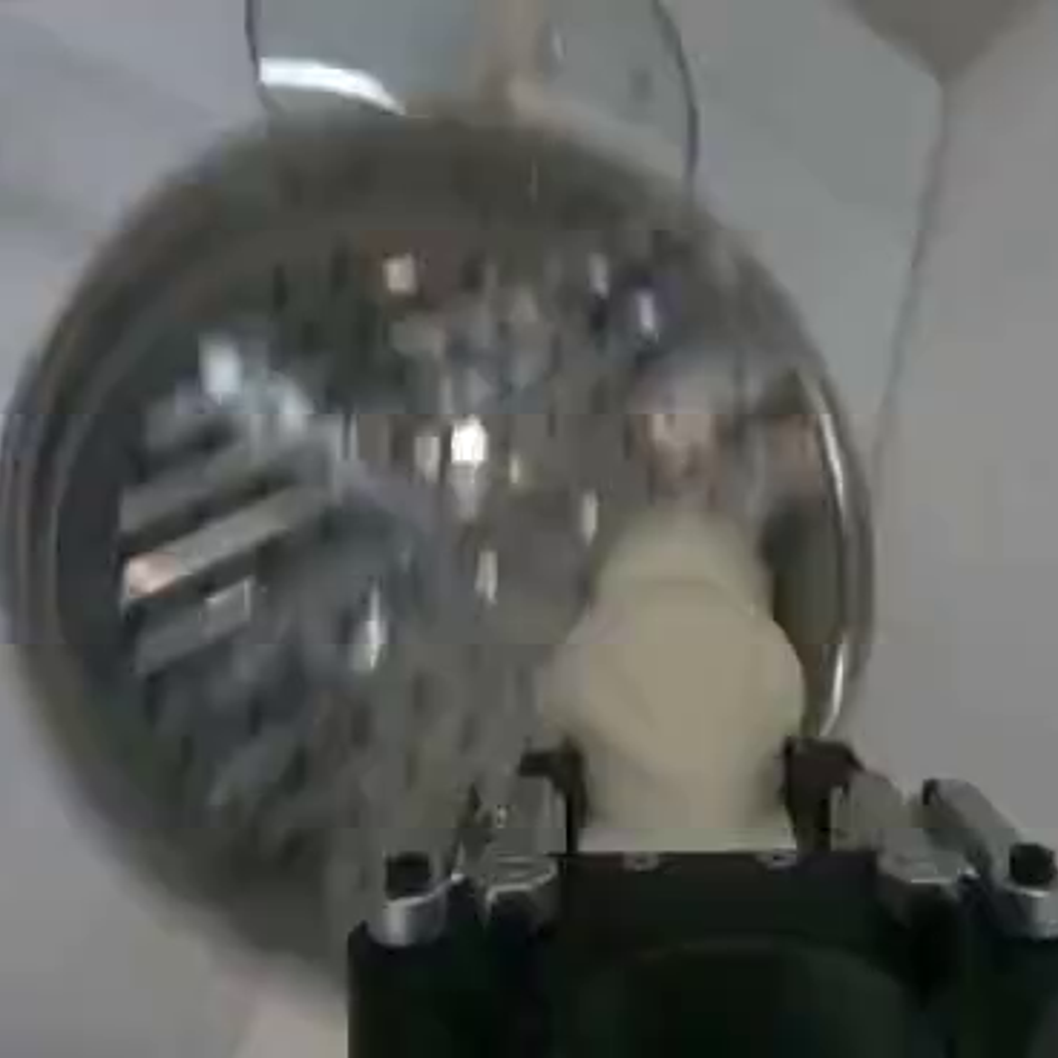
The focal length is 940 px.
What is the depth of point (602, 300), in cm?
40.0
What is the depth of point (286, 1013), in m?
0.27
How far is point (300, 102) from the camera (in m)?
0.53
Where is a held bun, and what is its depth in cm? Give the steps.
Pixel: (674, 691)
Opposite edges: (550, 679), (803, 679)
Apparent size = 803 − 550 = 253 px
Physical size ≈ 5.7 cm
Distance = focal length × physical size / apparent size = 940 × 5.7 / 253 = 21.2 cm
